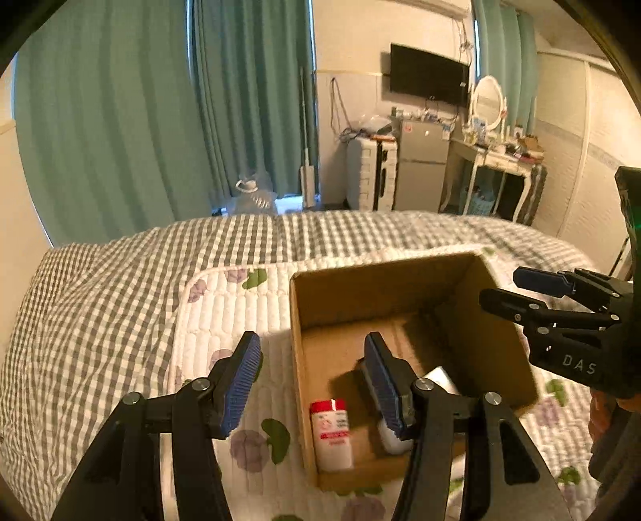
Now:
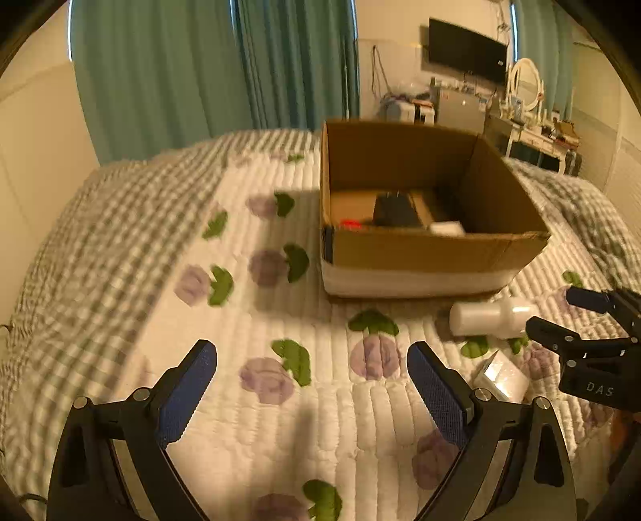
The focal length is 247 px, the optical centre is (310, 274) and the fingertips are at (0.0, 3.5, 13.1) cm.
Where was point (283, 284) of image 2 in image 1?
[269, 468]
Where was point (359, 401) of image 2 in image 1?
out of view
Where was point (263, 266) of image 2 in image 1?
[246, 452]
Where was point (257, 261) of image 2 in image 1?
[238, 447]
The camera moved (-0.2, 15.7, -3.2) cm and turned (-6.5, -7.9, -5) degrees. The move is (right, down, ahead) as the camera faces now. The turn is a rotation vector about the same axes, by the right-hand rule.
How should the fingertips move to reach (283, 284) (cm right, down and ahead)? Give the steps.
Match in image 1: (269, 468)
Lens distortion: too large to triangulate
Estimated depth ≈ 24.7 cm
Right of the camera = (x − centre x) × depth ÷ focal length = (283 − 310) × 24.7 ÷ 247 = -2.7 cm
Down from the camera = (y − centre y) × depth ÷ focal length = (284 − 274) × 24.7 ÷ 247 = 1.0 cm
From the fingertips = (right, down, depth) − fingertips = (-2.7, 1.0, 24.7) − (0.0, 3.5, 13.1) = (-2.7, -2.5, 11.6) cm
Between the fingers? no
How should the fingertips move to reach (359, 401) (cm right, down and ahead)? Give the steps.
Match in image 1: out of view, so can't triangulate
Estimated depth ≈ 18.0 cm
Right of the camera ≈ 4.0 cm
Down from the camera ≈ 10.4 cm
From the fingertips = (right, down, depth) − fingertips = (4.0, 10.4, 18.0) − (0.0, 3.5, 13.1) = (4.0, 6.9, 4.9) cm
Between the fingers? no
